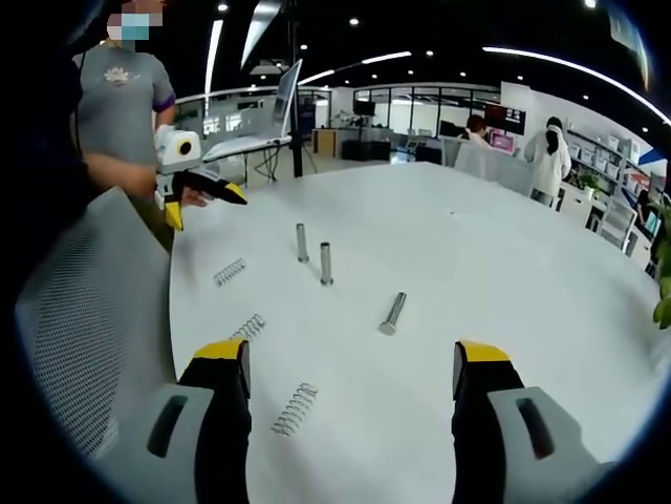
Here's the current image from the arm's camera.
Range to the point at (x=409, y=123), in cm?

About 492.4 centimeters

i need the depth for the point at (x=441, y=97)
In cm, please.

About 422.2 centimeters

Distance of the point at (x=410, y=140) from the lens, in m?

About 4.926 meters

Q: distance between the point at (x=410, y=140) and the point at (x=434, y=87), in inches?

About 64.1 inches

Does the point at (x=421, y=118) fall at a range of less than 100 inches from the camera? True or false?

False

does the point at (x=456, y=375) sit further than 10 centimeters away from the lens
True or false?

False

